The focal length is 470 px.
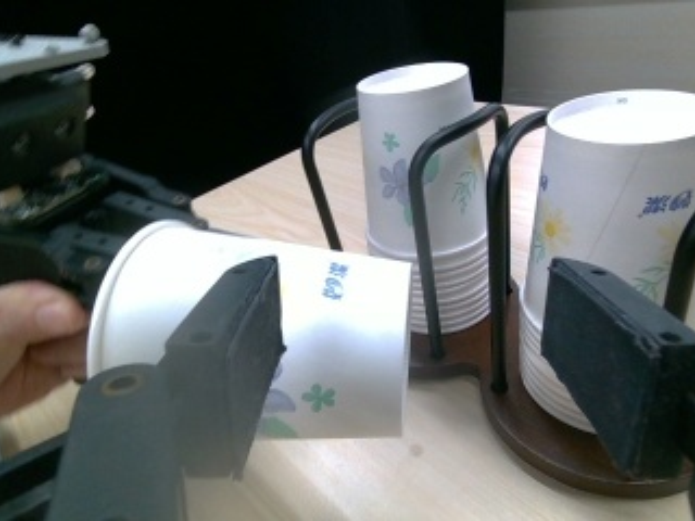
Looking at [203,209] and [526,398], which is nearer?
[526,398]

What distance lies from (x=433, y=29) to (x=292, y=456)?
1.26 meters

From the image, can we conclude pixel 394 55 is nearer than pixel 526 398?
No

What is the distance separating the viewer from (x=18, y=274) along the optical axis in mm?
177

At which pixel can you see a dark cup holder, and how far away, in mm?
(544, 435), 198 mm

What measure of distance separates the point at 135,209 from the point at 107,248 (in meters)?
0.03

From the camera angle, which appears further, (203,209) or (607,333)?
(203,209)

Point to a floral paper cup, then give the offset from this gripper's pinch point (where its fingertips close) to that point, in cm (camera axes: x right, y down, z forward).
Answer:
(335, 326), offset (-1.8, 1.1, 1.0)

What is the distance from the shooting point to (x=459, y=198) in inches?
8.76

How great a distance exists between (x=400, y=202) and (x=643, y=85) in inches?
60.00

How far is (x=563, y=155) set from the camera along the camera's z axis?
15.2cm

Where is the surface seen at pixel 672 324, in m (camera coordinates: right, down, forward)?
(0.049, 0.010, 0.069)

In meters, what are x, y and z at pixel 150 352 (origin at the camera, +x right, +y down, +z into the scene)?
(-0.051, 0.024, 0.126)

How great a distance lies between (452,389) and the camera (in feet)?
0.80

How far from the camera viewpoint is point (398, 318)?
12.3 centimetres

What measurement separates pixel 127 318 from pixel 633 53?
1.65 m

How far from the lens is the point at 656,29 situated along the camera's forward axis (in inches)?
50.34

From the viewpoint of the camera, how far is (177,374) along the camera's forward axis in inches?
2.51

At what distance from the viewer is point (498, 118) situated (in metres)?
0.22
